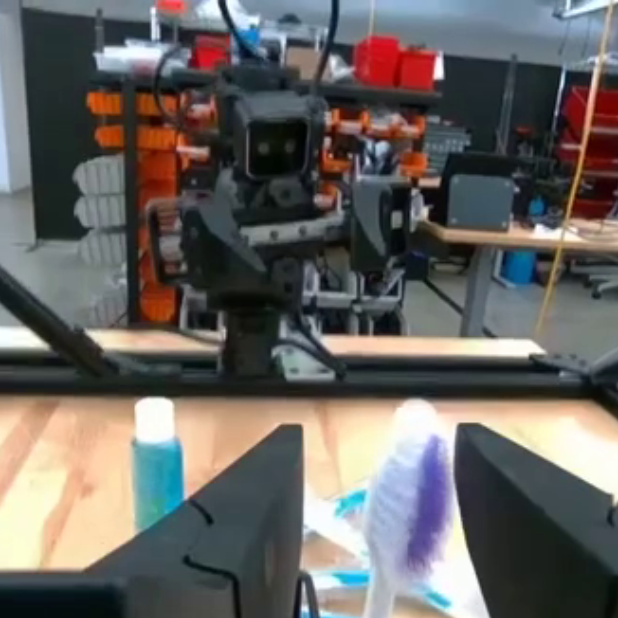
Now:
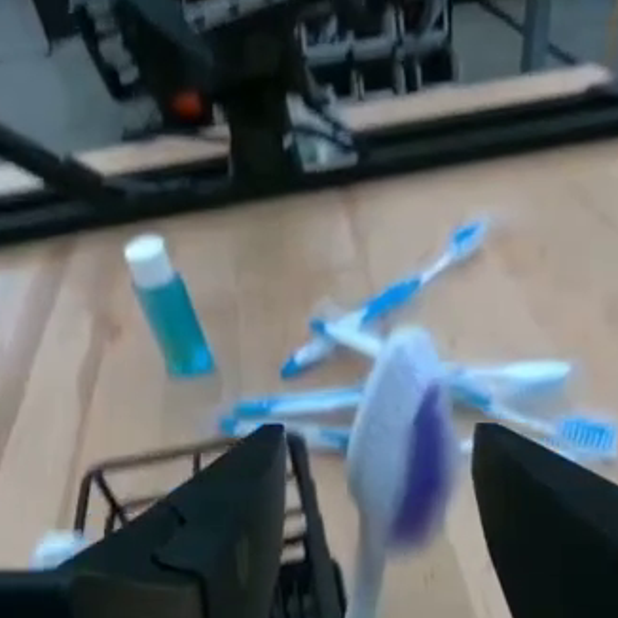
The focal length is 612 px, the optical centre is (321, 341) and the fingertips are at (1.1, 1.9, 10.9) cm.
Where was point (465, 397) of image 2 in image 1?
[427, 597]
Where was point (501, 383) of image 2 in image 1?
[461, 588]
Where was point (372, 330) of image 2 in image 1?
[343, 520]
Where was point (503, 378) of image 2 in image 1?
[463, 583]
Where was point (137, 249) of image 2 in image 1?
[148, 405]
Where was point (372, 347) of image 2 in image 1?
[344, 537]
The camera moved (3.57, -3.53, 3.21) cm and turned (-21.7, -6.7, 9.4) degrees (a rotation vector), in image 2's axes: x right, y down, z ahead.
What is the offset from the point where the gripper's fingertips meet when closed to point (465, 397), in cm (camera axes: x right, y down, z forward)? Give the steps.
In image 1: (427, 597)
Lens distortion: small
With the camera's turn undone = (427, 597) rotated by (21.7, 6.7, -9.4) degrees = (513, 331)
Parallax in y = 331 - 397 = -66 px
Pixels from centre = 331 - 341 = -10 px
Depth = (focal length × move down - pixels from centre × move ahead) / parallax = (612 × (-3.53) - (-10) × 3.21) / (-66) = (-2160.36 - (-32.1)) / (-66) = -2128.26 / (-66) = 32.2 cm
Right of the camera = (x - centre x) × depth / focal length = (465 - 321) × 32.2 / 612 = 7.6 cm
Down from the camera = (y - centre y) × depth / focal length = (397 - 341) × 32.2 / 612 = 2.9 cm
From the fingertips = (right, down, depth) - fingertips = (7.6, 2.9, 32.2) - (1.1, 1.9, 10.9) = (6.5, 1.0, 21.3) cm
Would closing now pinch that exact spot? no
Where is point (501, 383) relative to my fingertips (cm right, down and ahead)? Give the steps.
In image 1: (461, 588)
Lens distortion: small
With the camera's turn undone = (461, 588) rotated by (21.7, 6.7, -9.4) degrees = (546, 318)
Parallax in y = 318 - 383 = -65 px
Pixels from centre = 318 - 341 = -23 px
Depth = (focal length × move down - pixels from centre × move ahead) / parallax = (612 × (-3.53) - (-23) × 3.21) / (-65) = (-2160.36 - (-73.83)) / (-65) = -2086.53 / (-65) = 32.1 cm
Right of the camera = (x - centre x) × depth / focal length = (501 - 321) × 32.1 / 612 = 9.4 cm
Down from the camera = (y - centre y) × depth / focal length = (383 - 341) × 32.1 / 612 = 2.2 cm
From the fingertips = (right, down, depth) - fingertips = (9.4, 2.2, 32.1) - (1.1, 1.9, 10.9) = (8.3, 0.3, 21.2) cm
Would closing now pinch that exact spot? no
